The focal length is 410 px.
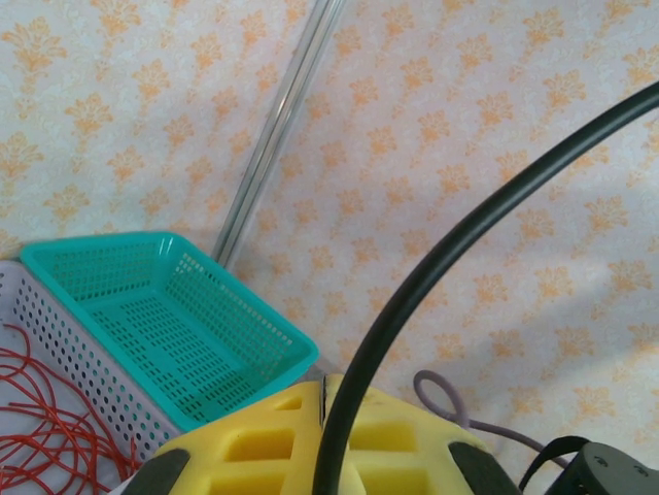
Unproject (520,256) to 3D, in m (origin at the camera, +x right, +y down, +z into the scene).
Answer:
(0.306, 0.012, 0.628)

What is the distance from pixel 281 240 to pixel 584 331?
1.784ft

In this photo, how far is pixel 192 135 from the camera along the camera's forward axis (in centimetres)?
64.5

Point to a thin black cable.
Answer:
[412,289]

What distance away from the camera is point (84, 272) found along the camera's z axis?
586mm

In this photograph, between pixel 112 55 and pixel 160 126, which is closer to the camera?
pixel 112 55

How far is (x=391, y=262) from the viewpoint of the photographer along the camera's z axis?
723mm

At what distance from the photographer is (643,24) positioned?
526 millimetres

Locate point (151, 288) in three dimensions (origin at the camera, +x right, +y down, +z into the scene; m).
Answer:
(-0.302, 0.069, 0.705)

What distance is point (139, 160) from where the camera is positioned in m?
0.591

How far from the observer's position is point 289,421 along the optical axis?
71mm

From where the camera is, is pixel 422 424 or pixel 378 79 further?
pixel 378 79

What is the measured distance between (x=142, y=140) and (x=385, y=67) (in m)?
0.410

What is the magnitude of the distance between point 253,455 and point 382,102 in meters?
0.696

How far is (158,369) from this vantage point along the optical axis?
0.564 metres

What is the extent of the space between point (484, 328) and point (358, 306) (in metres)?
0.223

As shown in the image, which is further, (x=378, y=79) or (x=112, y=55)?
(x=378, y=79)

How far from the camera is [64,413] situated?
0.446m
